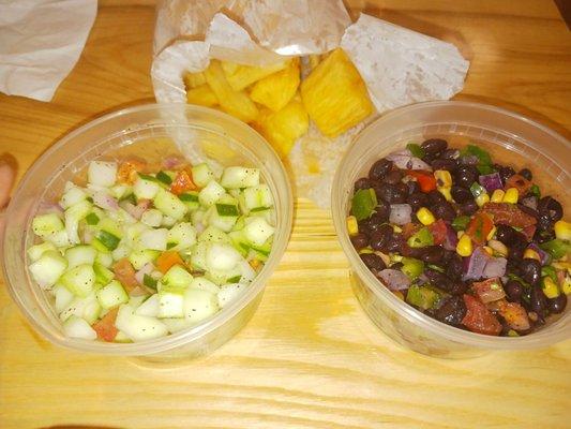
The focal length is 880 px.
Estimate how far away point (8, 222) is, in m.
0.359
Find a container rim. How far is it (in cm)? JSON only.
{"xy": [214, 317], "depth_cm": 33.2}
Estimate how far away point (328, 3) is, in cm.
40.5
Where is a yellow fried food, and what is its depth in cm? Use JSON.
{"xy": [335, 94], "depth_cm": 40.8}
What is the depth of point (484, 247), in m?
0.367
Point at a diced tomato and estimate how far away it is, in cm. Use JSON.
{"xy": [508, 215], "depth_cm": 37.2}
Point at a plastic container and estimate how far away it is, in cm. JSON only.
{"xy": [457, 132], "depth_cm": 39.8}
